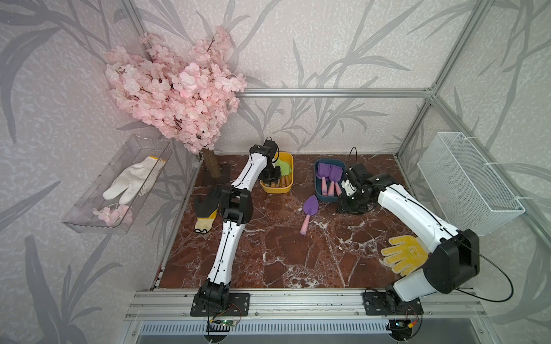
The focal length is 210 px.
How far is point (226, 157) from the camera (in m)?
1.231
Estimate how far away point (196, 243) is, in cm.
90.3
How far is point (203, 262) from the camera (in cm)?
85.1
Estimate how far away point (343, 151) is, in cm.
127.6
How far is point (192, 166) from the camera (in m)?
1.225
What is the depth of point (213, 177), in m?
1.120
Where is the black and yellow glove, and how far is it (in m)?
(203, 195), 1.057 m
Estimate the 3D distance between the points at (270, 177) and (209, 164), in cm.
32.5
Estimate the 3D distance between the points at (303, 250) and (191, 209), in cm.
56.1
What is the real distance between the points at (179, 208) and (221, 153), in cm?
38.8
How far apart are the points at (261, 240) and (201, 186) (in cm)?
44.2
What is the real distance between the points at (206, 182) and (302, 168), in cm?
51.6
